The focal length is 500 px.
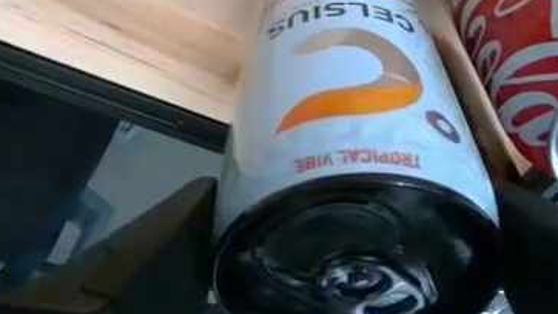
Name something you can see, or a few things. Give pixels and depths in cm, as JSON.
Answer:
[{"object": "red Coca-Cola can", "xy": [538, 6], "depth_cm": 11.6}]

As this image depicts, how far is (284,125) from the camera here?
0.093m

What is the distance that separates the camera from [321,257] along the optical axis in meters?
0.091

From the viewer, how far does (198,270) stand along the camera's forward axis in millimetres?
90

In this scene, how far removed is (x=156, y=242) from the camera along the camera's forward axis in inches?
3.02

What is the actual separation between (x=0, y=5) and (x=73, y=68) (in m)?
0.043

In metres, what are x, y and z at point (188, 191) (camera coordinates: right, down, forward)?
(-0.017, 0.007, 0.099)

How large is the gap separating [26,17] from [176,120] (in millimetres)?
87

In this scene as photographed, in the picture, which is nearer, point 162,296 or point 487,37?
point 162,296

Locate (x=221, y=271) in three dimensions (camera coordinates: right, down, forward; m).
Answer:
(-0.010, 0.021, 0.094)

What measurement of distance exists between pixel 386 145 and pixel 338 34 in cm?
3.5

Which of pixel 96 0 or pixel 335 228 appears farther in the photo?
pixel 96 0

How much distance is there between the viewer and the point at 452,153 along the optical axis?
0.089 meters

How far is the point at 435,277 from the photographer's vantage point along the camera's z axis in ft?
0.308

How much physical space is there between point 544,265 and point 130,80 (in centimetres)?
22.5

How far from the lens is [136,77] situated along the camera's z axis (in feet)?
0.853

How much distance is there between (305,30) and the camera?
0.376ft

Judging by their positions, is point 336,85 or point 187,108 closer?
point 336,85
